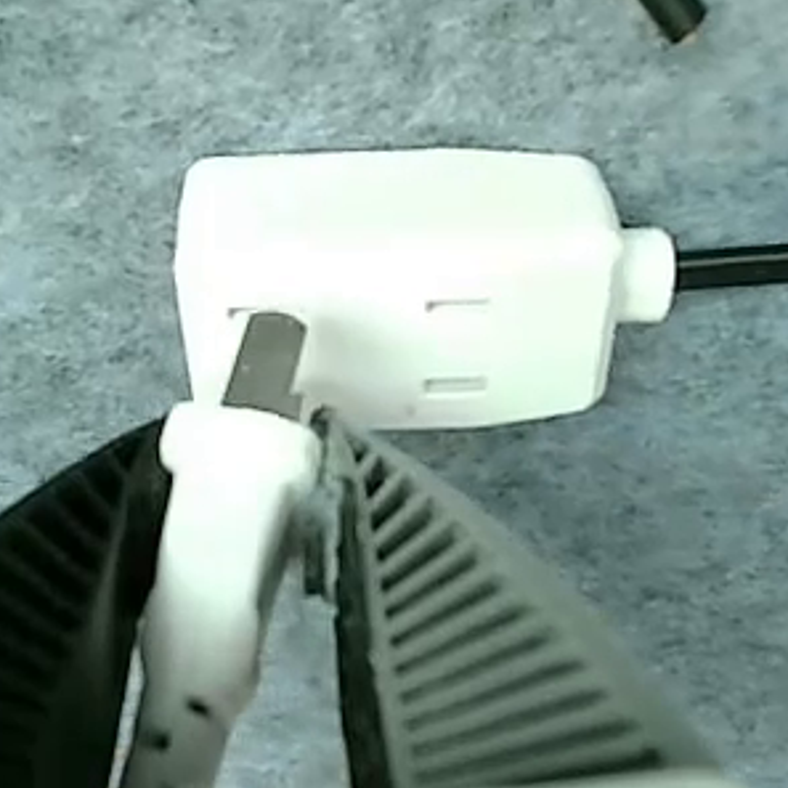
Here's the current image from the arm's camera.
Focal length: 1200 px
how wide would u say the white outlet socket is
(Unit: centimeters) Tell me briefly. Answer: Around 3.3 cm, I'd say.
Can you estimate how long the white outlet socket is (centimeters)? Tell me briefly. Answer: 5.7 cm or so.
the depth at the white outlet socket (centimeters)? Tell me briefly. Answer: Maybe 13.2 cm.
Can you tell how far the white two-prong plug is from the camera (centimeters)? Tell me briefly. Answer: The camera is 11.5 cm from the white two-prong plug.
